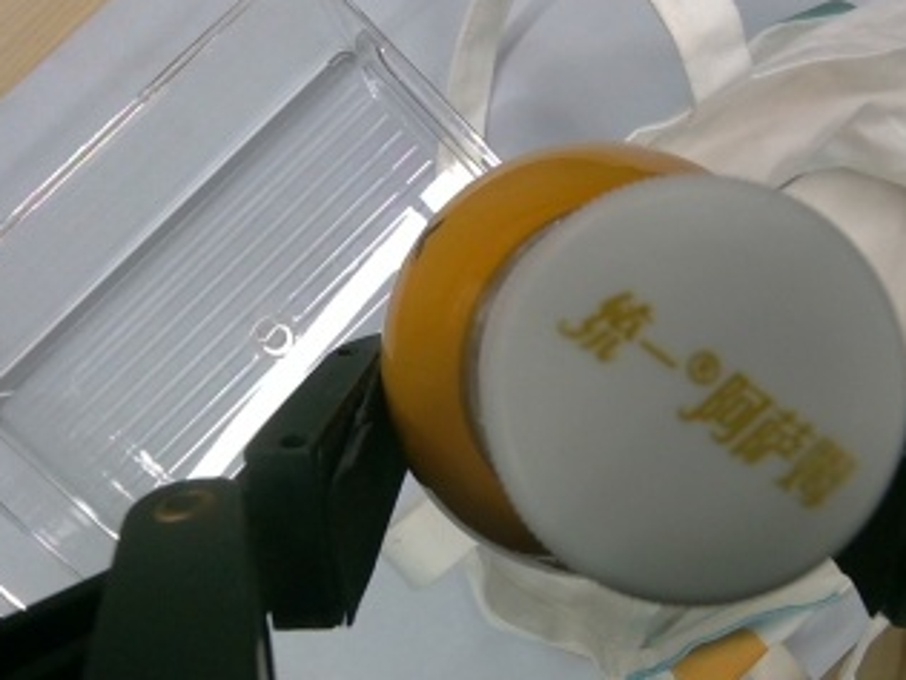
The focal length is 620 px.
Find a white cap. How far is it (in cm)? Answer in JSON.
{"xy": [692, 385], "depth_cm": 5.4}
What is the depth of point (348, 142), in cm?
30.5
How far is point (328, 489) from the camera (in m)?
0.07
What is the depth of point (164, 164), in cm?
30.0
